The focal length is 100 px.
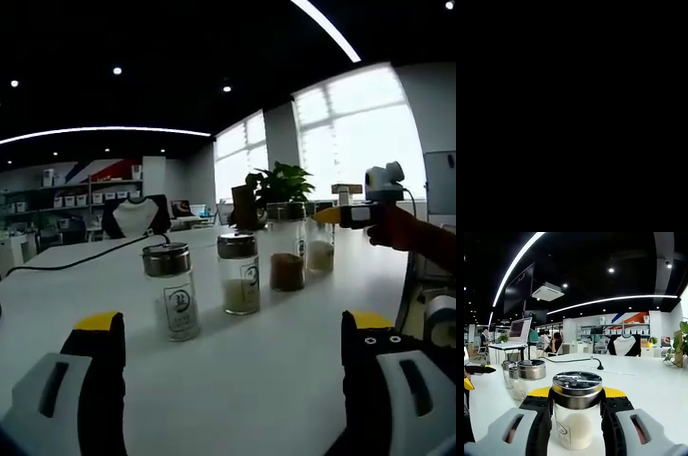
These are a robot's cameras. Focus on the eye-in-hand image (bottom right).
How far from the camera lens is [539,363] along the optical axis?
0.16 metres

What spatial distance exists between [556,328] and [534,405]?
226.64 inches

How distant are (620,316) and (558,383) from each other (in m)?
5.48

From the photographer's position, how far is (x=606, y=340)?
5070 mm

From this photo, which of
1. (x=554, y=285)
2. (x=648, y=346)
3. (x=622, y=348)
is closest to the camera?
(x=622, y=348)

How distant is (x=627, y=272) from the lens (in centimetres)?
206.4

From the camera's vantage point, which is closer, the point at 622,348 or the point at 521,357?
the point at 521,357

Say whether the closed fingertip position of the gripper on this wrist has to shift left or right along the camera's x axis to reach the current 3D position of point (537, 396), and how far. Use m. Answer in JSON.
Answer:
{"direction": "left", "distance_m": 0.048}

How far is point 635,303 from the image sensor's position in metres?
4.01

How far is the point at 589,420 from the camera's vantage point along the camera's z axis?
0.08m

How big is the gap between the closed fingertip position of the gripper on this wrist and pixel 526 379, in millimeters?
93

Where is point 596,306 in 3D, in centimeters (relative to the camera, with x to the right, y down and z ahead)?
(112.0, -205.7, 511.7)

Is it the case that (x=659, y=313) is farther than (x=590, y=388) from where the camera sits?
Yes

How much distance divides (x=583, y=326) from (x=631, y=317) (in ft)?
8.95

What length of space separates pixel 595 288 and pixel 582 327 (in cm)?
259.6

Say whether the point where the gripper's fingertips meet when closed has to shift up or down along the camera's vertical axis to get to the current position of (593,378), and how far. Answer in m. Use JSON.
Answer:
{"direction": "up", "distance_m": 0.018}

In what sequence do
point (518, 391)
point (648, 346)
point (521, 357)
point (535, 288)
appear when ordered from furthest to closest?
point (535, 288) → point (648, 346) → point (521, 357) → point (518, 391)

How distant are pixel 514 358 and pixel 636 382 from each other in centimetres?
125.8

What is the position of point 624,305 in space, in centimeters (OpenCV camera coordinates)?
(259.7, -208.4, 451.3)

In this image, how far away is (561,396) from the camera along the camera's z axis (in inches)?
3.15

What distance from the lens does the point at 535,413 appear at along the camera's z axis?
0.05 meters

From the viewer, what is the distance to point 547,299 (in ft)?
10.92

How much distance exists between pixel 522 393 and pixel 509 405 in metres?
0.10

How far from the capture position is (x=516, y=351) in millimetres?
1032

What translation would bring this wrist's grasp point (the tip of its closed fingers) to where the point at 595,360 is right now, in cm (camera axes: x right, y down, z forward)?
(14.0, 7.9, 65.5)

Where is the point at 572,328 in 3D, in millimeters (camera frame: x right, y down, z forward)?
(-205, -883, 5701)

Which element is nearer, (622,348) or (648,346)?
(622,348)
